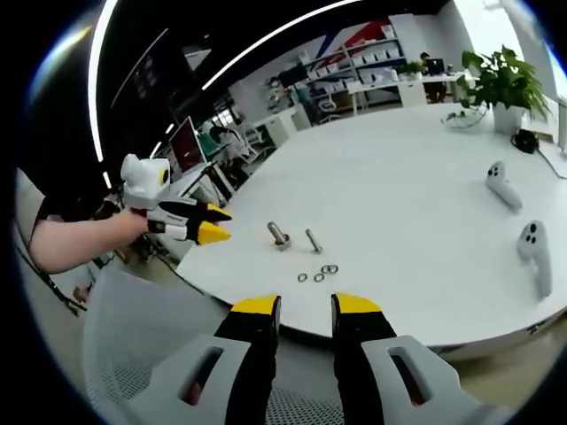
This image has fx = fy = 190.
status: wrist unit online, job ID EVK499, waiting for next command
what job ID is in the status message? EVK499
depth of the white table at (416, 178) 15.3 inches.
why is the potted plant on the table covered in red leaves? The plant's leaves are actually green, not red.
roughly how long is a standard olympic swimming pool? An Olympic pool is 50 metres long.
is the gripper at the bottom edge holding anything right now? No, its yellow-tipped jaws are open and empty.
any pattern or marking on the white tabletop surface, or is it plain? The tabletop is plain white with no visible pattern.
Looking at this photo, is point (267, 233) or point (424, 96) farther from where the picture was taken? Point (424, 96), by depth.
